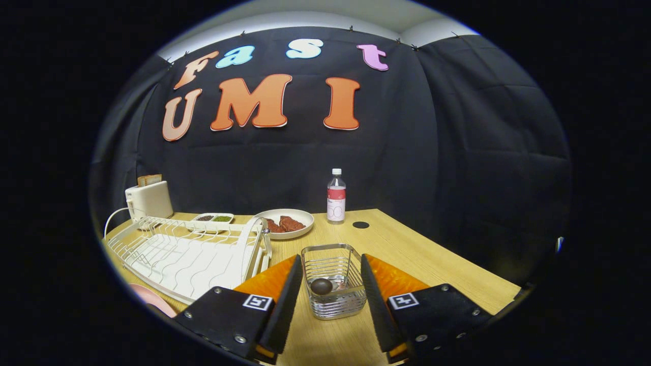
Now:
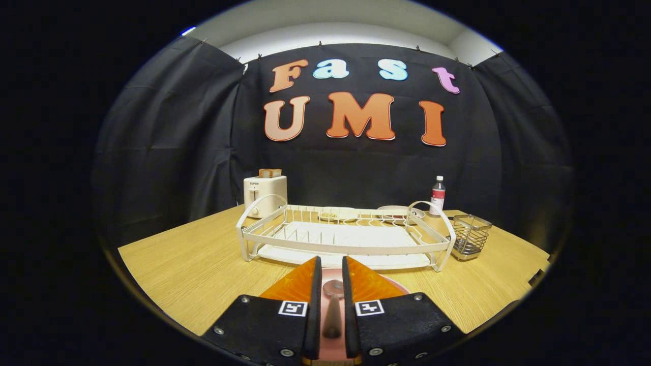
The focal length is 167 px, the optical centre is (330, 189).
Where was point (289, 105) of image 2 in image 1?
[184, 100]
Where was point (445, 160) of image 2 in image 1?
[356, 147]
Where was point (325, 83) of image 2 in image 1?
[223, 71]
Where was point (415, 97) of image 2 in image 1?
[323, 74]
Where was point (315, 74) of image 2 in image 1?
[218, 64]
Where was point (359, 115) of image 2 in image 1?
[247, 101]
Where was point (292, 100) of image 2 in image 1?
[187, 95]
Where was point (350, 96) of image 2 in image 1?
[241, 81]
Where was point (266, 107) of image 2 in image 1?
[167, 105]
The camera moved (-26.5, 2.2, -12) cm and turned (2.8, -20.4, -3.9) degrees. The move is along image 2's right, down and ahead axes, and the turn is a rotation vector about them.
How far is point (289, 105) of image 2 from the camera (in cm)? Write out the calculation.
Match in image 1: (184, 100)
Lens distortion: too large to triangulate
Depth by eye ≈ 84.9 cm
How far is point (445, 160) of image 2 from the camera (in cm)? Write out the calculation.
Match in image 1: (356, 147)
Lens distortion: too large to triangulate
Depth by eye ≈ 74.2 cm
